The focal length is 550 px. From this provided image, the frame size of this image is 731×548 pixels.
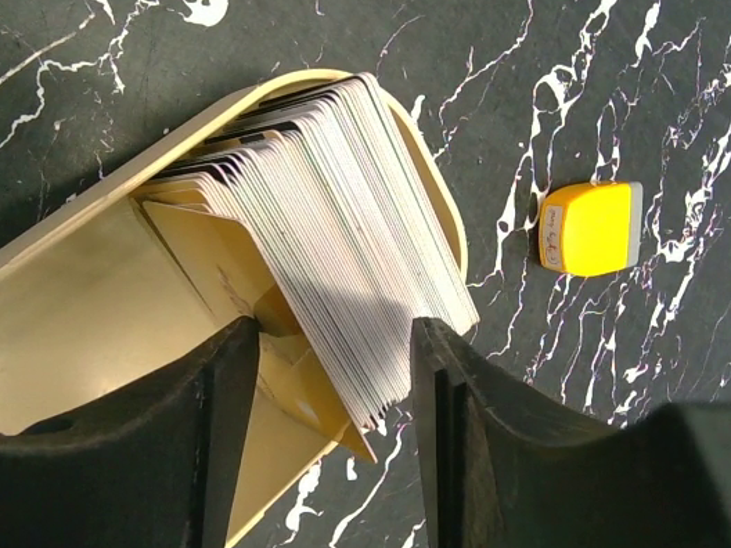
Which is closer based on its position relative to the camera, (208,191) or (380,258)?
(208,191)

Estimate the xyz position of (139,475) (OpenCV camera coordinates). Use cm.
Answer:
(-2.6, 2.3, 6.2)

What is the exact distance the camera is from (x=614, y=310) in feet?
1.01

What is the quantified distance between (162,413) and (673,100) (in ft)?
1.04

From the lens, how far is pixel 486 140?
0.23 meters

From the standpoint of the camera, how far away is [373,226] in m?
0.14

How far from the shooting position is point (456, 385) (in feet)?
0.31

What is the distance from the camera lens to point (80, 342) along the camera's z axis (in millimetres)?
166

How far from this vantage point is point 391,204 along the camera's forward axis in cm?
14.5

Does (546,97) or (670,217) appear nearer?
(546,97)

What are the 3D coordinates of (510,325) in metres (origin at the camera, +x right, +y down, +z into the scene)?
(0.070, 0.025, 0.266)

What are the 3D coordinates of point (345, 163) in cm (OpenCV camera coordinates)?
(-0.5, -2.8, 13.6)

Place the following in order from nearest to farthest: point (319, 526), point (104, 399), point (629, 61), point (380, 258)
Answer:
point (104, 399), point (380, 258), point (319, 526), point (629, 61)

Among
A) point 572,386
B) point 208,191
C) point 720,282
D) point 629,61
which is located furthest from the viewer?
point 720,282

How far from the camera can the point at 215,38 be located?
170mm

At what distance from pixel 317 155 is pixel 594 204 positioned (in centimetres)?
16.6

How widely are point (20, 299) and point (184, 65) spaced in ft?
0.28

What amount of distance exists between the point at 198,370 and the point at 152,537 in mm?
35

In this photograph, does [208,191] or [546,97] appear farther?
[546,97]

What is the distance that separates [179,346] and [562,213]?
0.567 ft

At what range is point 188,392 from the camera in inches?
3.50

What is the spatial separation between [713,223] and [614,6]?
164 mm

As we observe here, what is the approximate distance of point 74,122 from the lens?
0.15m
